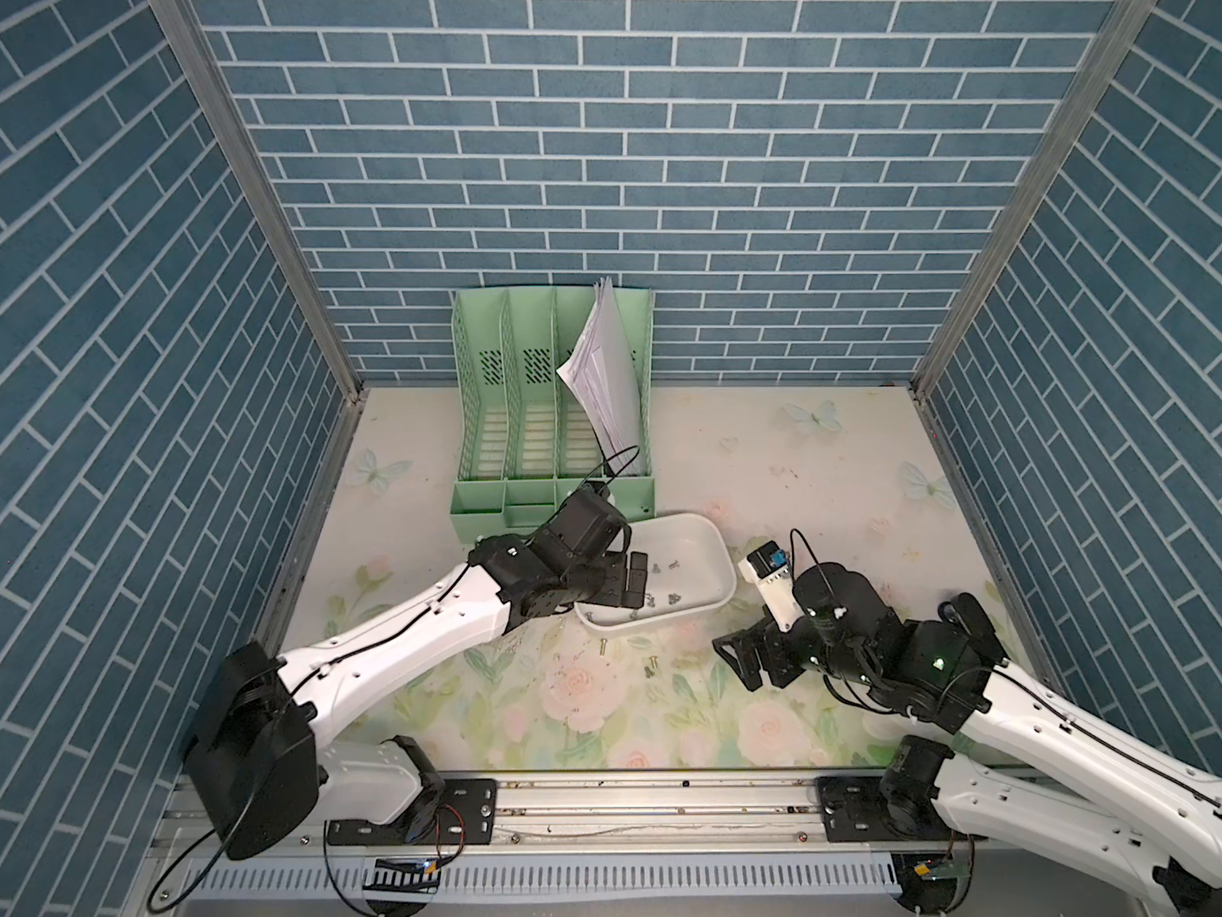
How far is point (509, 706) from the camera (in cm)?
83.6
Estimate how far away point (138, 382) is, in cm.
70.8
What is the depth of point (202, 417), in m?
0.813
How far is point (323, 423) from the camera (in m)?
1.166
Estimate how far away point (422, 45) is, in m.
0.794
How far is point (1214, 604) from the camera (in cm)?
66.9
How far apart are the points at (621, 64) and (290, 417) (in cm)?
77.9
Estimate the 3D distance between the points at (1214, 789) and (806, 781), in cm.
44.3
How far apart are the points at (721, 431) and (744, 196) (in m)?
0.425
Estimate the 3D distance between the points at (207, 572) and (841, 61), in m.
1.110
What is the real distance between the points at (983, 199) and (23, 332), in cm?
125.3
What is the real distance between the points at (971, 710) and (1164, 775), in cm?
12.9
